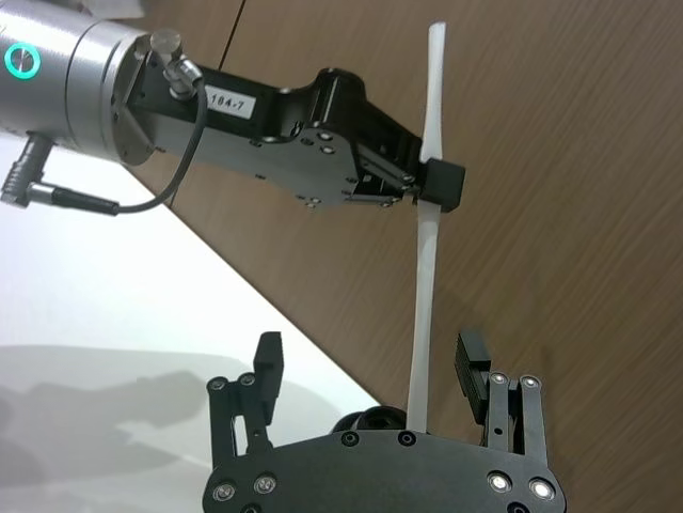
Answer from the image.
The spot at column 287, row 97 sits 17.0 cm from the camera.
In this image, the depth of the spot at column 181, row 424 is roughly 32.4 cm.
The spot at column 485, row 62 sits 38.2 cm from the camera.
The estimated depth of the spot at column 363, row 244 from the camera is 46.6 cm.
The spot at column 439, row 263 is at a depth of 41.9 cm.
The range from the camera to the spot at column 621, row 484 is 34.8 cm.
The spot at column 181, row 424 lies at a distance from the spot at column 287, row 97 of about 26.9 cm.
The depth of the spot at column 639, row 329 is 33.3 cm.
